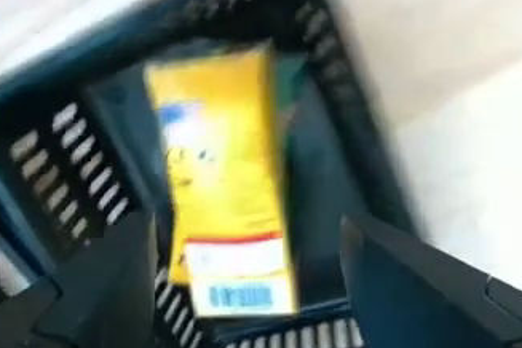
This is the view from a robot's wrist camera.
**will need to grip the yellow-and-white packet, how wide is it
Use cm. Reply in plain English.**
About 3.8 centimetres.

